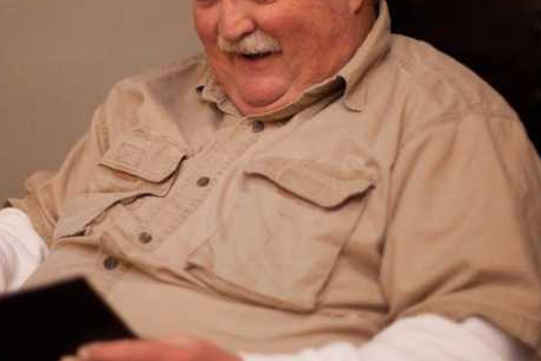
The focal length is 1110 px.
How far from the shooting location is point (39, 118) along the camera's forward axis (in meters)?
2.49

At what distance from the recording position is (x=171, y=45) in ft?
8.09

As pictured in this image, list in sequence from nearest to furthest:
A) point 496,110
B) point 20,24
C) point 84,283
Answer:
point 84,283
point 496,110
point 20,24

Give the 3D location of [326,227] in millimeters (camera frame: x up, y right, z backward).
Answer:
(-58, 68, -1374)

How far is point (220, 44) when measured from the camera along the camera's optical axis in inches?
61.6

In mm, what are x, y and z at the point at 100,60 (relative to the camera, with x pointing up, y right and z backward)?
(268, -382, -2465)

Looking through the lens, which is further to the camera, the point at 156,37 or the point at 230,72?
the point at 156,37

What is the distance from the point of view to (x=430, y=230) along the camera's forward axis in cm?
129

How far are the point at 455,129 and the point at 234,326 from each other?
14.2 inches

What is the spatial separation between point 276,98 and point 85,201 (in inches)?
12.9

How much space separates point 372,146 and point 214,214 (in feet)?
0.73

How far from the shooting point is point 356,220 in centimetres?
137

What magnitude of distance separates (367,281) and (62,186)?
0.62 m

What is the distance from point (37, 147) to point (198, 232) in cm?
115

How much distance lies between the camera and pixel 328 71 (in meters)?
1.56

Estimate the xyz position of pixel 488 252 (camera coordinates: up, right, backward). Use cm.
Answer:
(-8, 24, -124)

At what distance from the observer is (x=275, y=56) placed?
1.55 metres

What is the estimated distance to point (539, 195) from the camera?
1.35 meters

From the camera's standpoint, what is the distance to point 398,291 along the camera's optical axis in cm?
129

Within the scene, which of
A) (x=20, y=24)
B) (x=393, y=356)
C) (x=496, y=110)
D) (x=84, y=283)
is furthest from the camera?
(x=20, y=24)

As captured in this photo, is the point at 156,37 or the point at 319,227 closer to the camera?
the point at 319,227

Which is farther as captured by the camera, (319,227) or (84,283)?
(319,227)

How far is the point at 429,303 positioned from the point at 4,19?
1.52 meters
